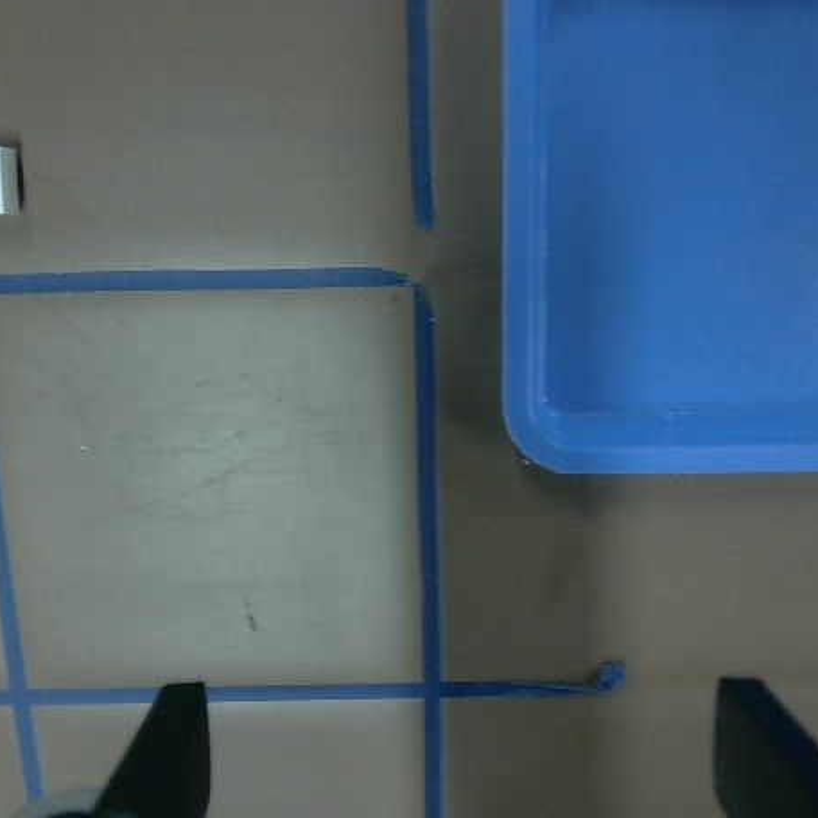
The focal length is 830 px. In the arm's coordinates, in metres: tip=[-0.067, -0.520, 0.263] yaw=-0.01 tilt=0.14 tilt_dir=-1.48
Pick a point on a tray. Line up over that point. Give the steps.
Tray: at (738, 135)
Where the gripper would land: (417, 374)
Error right in the picture ≈ 0.152 m
Error up in the picture ≈ 0.115 m
Picture right, in the arm's axes = (cos(yaw), sin(yaw)) = (cos(-0.01), sin(-0.01)) = (1.000, -0.010)
Picture up, in the arm's axes = (-sin(yaw), cos(yaw)) = (0.010, 1.000)
Move = error right × picture right + error up × picture up = 0.152 × (1.000, -0.010) + 0.115 × (0.010, 1.000) = (0.153, 0.113) m
New position = tip + move = (-0.067, -0.520) + (0.153, 0.113) = (0.086, -0.407) m
Distance to move = √(0.153² + 0.113²) = 0.190 m
Lined up already (within 0.02 m)? 0.190 ≥ 0.02, so no
